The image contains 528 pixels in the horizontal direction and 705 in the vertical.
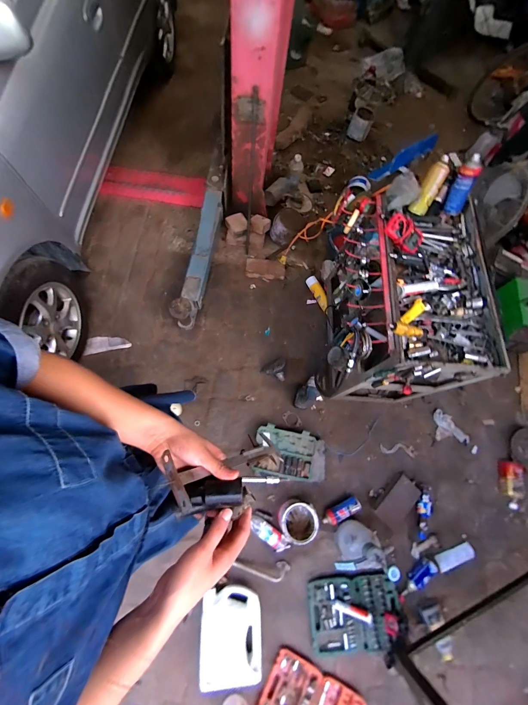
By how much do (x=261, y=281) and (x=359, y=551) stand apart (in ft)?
4.50

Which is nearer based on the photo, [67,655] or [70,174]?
[67,655]

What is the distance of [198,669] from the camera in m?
1.06

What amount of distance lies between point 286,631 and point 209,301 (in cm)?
156.1

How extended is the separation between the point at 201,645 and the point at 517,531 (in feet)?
4.94

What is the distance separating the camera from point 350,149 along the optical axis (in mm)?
2150

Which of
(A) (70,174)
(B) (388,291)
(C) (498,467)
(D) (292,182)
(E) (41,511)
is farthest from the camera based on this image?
(D) (292,182)

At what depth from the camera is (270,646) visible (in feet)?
3.81

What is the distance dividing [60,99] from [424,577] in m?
2.52

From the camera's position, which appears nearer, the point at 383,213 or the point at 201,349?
the point at 383,213

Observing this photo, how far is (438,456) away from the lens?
145.0 cm

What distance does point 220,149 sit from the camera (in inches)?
60.71

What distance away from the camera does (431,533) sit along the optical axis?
131.3 centimetres

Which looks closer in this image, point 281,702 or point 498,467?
point 281,702

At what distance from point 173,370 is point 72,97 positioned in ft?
4.21

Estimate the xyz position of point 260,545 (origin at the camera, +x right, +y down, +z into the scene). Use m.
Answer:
(-0.014, 0.855, 1.268)

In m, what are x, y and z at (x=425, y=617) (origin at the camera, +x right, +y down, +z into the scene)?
(0.676, 1.107, 1.196)

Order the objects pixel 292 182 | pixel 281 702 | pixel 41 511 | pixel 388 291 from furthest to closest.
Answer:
pixel 292 182
pixel 281 702
pixel 388 291
pixel 41 511

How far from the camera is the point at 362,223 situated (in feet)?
3.50

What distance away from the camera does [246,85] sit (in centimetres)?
119.8

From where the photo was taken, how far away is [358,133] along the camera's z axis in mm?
2039

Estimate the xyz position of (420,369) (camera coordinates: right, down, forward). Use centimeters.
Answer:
(45.2, 4.8, 82.8)

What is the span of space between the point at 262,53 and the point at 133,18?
104.2 cm
